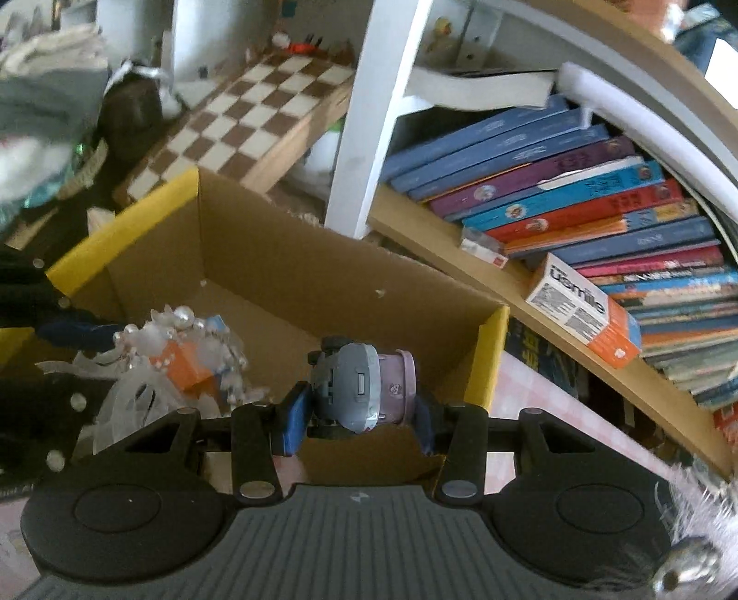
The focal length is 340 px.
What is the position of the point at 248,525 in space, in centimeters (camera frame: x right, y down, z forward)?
(-1.6, 3.3, 4.3)

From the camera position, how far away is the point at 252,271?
267 millimetres

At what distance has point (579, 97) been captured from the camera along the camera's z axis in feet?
0.58

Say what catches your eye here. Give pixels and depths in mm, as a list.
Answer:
- grey-and-pink toy vehicle (365, 386): 120 mm
- bookshelf (600, 222): 276 mm
- orange-and-blue carton (189, 365): 137 mm

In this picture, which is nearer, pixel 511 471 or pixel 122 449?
pixel 122 449

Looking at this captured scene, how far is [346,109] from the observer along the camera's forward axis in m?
0.35

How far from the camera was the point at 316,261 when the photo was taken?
231 mm

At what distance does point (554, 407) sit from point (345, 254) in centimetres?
26.0

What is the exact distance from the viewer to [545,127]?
0.866ft

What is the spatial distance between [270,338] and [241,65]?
51.4cm

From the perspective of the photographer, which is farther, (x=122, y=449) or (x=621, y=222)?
(x=621, y=222)

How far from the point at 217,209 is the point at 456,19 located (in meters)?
0.40

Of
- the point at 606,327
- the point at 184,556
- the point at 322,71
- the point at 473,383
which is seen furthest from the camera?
the point at 322,71

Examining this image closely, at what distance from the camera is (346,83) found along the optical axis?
1.031 ft

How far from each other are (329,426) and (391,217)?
0.930ft

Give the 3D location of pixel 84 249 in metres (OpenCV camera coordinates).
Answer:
(-0.158, -0.034, 0.152)

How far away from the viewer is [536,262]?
1.136 feet

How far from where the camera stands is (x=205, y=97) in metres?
0.33
